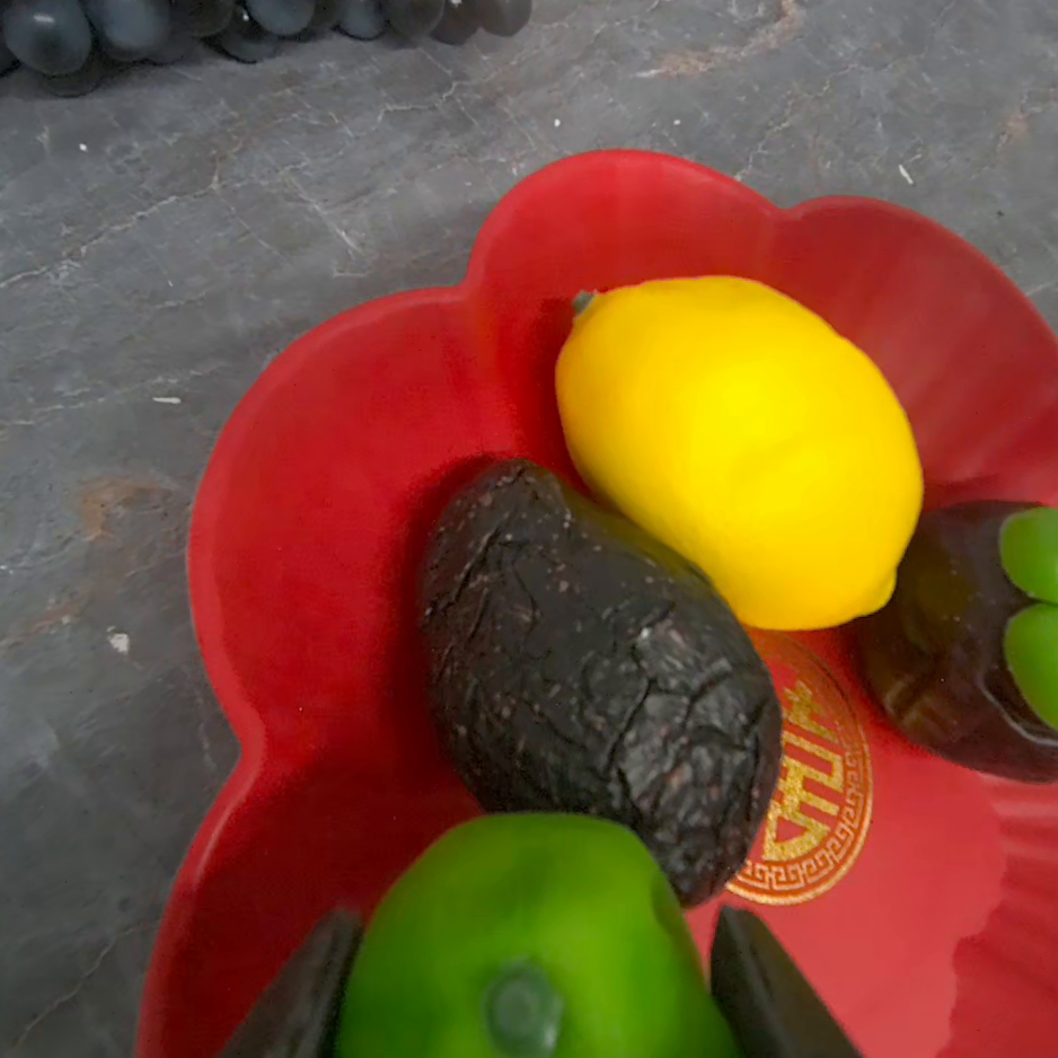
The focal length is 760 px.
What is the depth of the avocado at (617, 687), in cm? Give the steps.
Real span: about 6.8 cm
Edge pixels: (420, 593), (778, 765)
Apparent span = sqrt((778 - 420)^2 + (765 - 593)^2) = 397 px
Depth = focal length * real span / apparent span = 760 * 6.8 / 397 = 13.0 cm
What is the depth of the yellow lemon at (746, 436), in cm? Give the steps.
Real span: about 8.1 cm
Edge pixels: (591, 300), (896, 568)
Apparent span = sqrt((896 - 591)^2 + (568 - 300)^2) = 406 px
Depth = focal length * real span / apparent span = 760 * 8.1 / 406 = 15.2 cm
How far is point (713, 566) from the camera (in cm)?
14.6
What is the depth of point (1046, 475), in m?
0.203
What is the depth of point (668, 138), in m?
0.262
